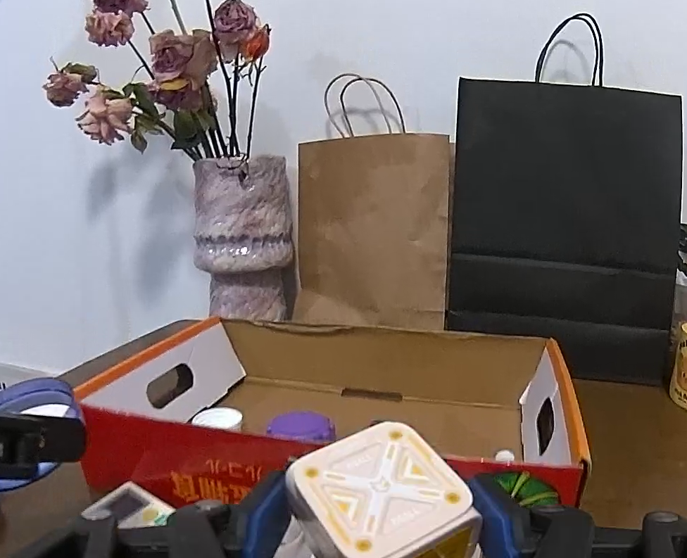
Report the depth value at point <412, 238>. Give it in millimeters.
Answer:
621
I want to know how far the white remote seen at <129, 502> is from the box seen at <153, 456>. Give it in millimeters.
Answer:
34
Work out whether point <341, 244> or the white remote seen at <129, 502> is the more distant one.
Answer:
point <341, 244>
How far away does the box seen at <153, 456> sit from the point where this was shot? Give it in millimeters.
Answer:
296
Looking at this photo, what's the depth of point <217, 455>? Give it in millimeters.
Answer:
279
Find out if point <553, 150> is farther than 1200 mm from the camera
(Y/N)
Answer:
N
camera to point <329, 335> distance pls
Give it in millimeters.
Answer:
494
